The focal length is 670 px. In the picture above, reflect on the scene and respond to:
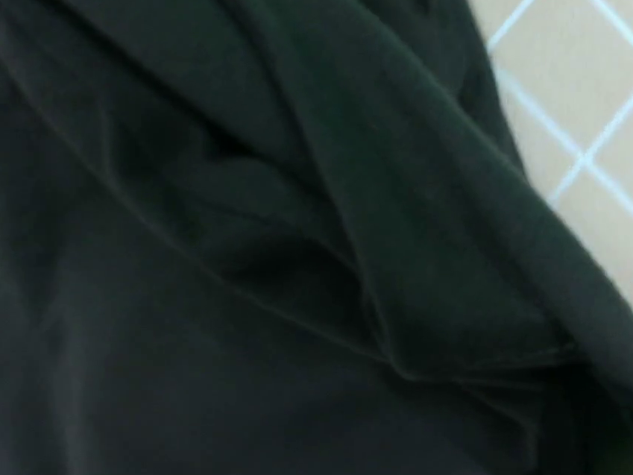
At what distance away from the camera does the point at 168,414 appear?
196 millimetres

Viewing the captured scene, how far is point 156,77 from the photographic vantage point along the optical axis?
0.198 meters

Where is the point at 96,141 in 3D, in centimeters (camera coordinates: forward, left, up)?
(19.8, 6.2, 2.7)

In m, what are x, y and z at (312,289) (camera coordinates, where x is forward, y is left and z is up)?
(0.200, 0.001, -0.015)

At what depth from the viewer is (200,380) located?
197 millimetres

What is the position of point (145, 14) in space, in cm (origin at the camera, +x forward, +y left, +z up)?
(19.6, 4.8, 6.3)

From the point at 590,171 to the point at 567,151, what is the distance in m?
0.011

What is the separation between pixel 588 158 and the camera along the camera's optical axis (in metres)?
0.224

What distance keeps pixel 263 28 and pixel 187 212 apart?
0.188ft

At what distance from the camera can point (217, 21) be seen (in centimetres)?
19.8

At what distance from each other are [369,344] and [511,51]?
10.7cm

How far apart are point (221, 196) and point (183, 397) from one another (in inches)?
2.31

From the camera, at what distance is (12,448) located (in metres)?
0.199

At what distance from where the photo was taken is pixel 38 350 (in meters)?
0.200

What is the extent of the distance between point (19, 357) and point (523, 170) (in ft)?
0.542

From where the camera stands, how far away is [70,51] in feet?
0.648

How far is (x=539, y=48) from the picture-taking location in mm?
221

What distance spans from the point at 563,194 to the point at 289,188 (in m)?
0.094
